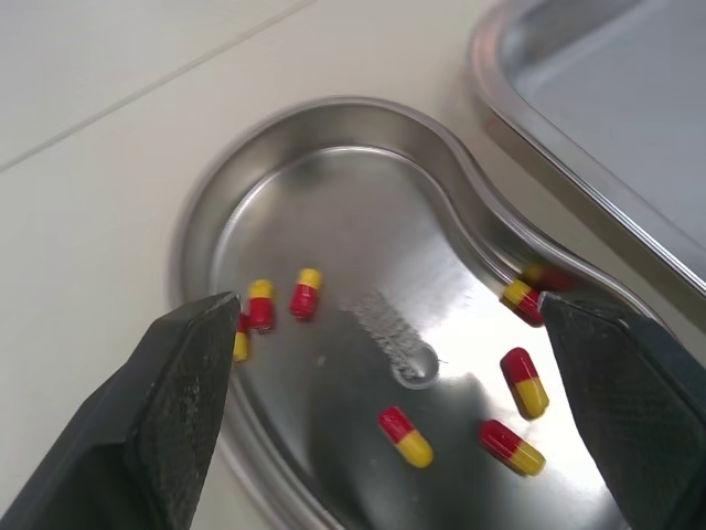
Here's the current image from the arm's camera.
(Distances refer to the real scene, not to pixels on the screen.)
For the log: distance between the spot at pixel (623, 260) and the spot at pixel (70, 135)? No need to be exact.
about 10 inches
How far into the scene is the spot at pixel (287, 229), counting from the camera? No need to be exact.
about 7 inches
Tell me the distance between the spot at pixel (426, 305) and the spot at pixel (652, 392). No need to be exact.
about 4 inches
For this image, determine the depth of the spot at pixel (293, 349). No need to be exact.
about 6 inches
Give an estimate of the distance between the spot at pixel (293, 349) and the spot at pixel (506, 208). No need to be exact.
about 3 inches
